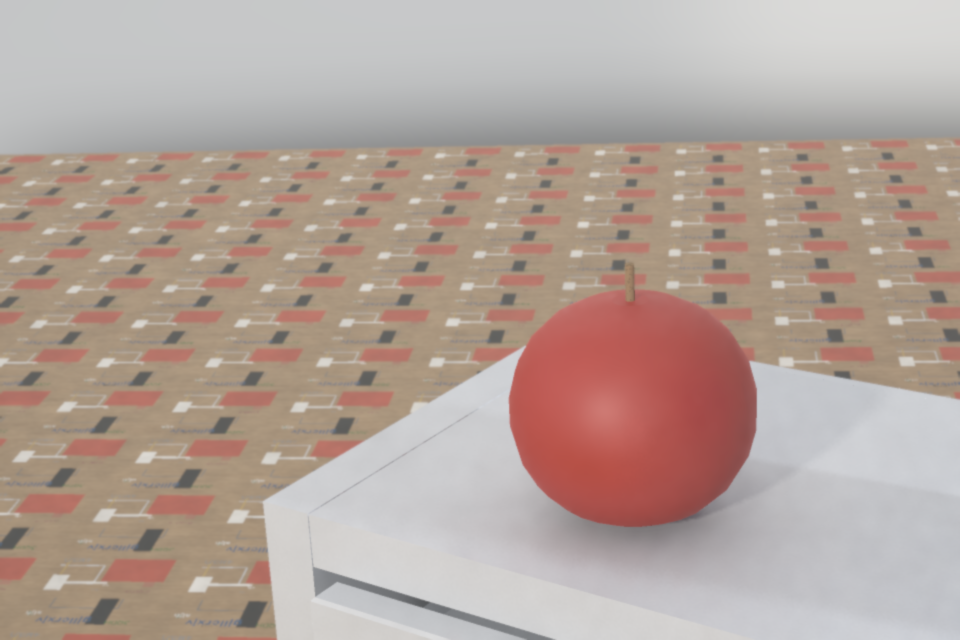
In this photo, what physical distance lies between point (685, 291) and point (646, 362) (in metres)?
3.376

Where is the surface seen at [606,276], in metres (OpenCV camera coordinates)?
(0.284, -0.098, 3.919)

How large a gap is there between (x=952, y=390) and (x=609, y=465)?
9.480 feet

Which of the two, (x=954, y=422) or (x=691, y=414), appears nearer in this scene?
(x=691, y=414)

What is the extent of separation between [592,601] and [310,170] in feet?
14.842

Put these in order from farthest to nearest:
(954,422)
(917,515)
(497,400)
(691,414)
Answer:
(497,400) > (954,422) > (917,515) > (691,414)

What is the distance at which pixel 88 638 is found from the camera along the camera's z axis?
252.1cm

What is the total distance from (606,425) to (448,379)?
2946mm

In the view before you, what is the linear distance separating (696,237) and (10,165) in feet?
7.072

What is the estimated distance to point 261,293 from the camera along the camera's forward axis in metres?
3.930

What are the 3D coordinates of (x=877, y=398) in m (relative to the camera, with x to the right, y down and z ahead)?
(0.126, 0.025, 0.553)

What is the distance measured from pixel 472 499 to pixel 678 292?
3324 mm

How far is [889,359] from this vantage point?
3369 mm

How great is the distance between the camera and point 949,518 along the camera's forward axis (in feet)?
1.554

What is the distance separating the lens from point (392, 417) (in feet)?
10.584

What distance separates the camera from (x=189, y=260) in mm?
4186

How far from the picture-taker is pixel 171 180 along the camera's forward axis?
4.888m

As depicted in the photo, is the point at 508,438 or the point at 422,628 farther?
the point at 508,438

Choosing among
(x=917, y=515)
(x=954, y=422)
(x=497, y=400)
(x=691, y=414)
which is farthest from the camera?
(x=497, y=400)

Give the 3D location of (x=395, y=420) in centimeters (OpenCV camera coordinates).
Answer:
(-15.6, 18.5, 321.2)

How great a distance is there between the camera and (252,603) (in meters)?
2.594

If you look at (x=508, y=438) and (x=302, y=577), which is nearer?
(x=302, y=577)

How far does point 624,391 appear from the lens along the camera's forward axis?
1.459 feet
